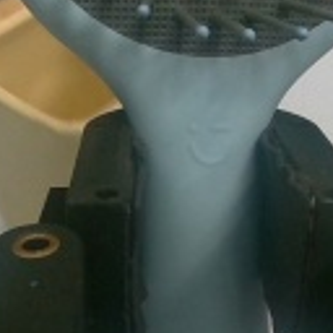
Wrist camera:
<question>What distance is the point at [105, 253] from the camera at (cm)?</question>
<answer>7.5</answer>
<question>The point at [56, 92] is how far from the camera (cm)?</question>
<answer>29.5</answer>
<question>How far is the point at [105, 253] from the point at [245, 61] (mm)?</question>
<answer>34</answer>
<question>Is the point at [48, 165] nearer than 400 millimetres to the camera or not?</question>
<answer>yes</answer>
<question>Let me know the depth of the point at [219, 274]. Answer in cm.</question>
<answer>8.6</answer>
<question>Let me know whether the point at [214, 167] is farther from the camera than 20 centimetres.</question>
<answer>no</answer>
